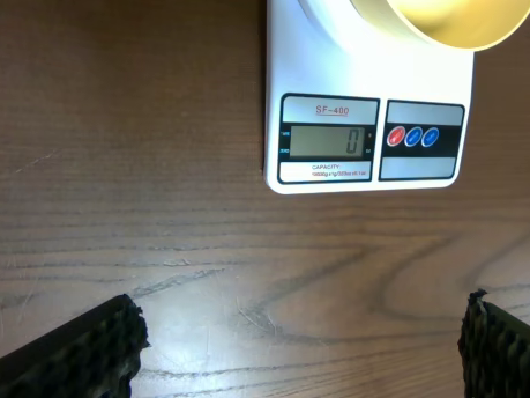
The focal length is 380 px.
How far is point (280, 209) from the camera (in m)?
0.252
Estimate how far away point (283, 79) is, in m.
0.218
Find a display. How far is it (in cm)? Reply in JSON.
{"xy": [316, 141], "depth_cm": 23.5}
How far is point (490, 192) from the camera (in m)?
0.322
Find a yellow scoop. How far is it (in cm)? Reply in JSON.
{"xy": [462, 15], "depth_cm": 22.8}
